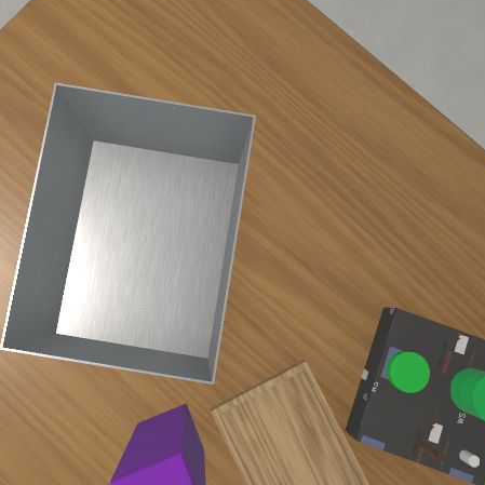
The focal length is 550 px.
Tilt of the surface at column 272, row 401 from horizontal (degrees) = 0°
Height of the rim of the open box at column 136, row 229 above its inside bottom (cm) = 13.7 centimeters
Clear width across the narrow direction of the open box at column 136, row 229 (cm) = 13.7 centimeters
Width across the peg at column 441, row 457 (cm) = 0.6 centimeters
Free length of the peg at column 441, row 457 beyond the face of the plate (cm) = 3.8 centimeters
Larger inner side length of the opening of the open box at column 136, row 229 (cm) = 17.9 centimeters
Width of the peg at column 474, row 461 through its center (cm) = 0.9 centimeters
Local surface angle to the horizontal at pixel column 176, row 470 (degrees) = 0°
